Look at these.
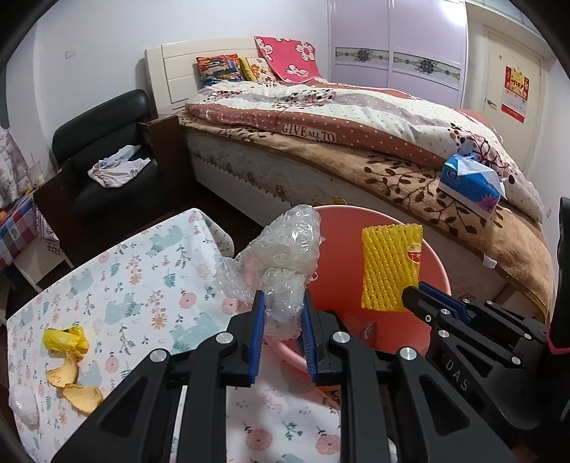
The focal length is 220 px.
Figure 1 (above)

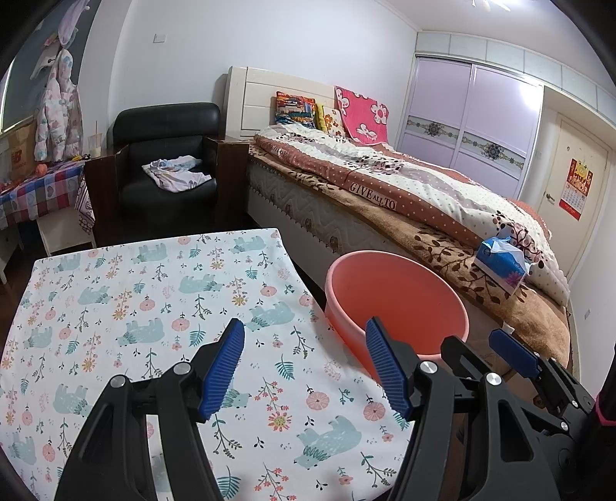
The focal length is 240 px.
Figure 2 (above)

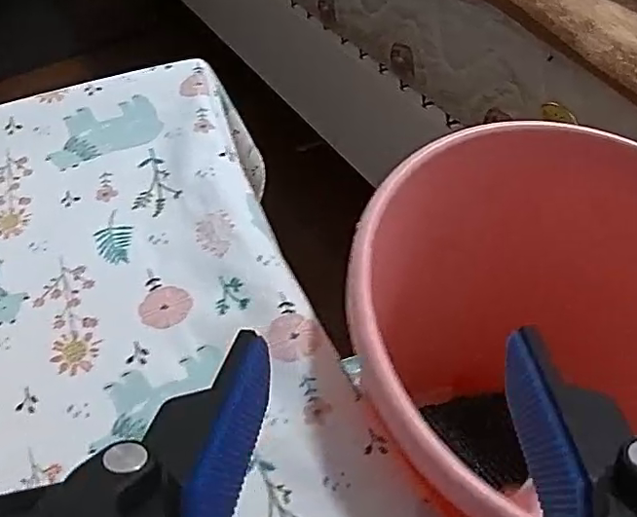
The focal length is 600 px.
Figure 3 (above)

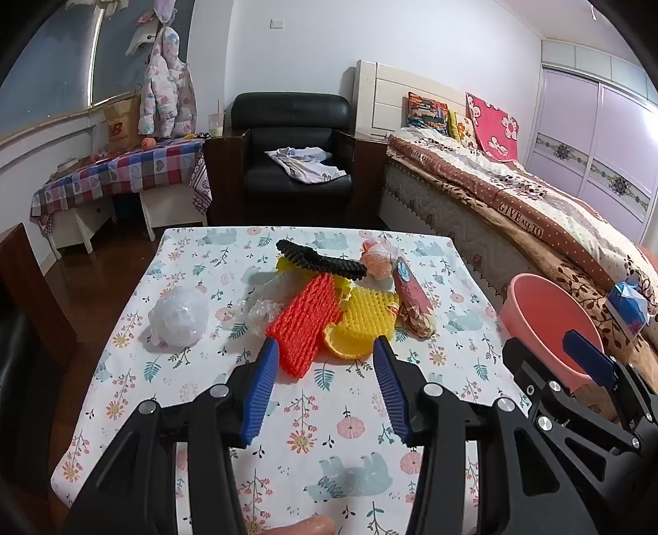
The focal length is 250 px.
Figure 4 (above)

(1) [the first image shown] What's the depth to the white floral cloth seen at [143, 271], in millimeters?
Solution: 260
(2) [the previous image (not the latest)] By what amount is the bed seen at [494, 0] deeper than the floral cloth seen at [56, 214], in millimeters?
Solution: 246
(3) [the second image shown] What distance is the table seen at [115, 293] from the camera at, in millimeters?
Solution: 257
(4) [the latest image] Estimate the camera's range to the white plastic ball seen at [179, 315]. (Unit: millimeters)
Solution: 205
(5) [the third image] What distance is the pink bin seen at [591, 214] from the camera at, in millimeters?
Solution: 306
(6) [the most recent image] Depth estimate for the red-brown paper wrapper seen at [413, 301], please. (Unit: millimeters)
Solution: 272
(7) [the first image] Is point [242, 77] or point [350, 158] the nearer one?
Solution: point [350, 158]
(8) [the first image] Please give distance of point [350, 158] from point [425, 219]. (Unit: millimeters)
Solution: 224
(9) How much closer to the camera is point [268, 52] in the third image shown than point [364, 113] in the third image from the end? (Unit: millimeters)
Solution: 1133
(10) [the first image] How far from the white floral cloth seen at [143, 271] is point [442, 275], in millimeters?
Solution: 380
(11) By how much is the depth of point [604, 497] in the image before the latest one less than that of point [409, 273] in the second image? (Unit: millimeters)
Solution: 324
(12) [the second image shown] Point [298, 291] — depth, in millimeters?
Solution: 327
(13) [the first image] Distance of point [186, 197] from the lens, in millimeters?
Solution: 1203
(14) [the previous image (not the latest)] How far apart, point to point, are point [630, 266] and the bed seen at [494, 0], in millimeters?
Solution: 330
